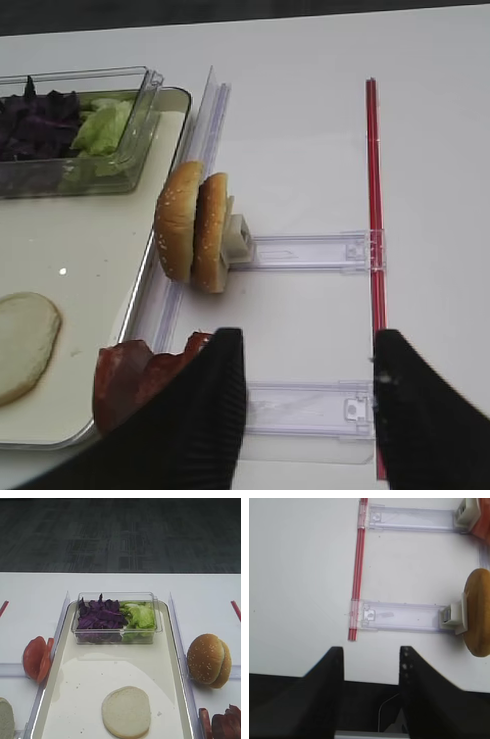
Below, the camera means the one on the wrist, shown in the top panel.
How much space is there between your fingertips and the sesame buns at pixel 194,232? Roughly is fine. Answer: From the end effector fingertips to the sesame buns at pixel 194,232 it is 9 inches.
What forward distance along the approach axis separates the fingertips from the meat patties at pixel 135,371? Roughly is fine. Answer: Along where the gripper points, the separation between its tips and the meat patties at pixel 135,371 is 6 inches.
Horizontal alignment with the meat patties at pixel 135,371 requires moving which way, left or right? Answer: The side of the gripper that the meat patties at pixel 135,371 is on is the left.
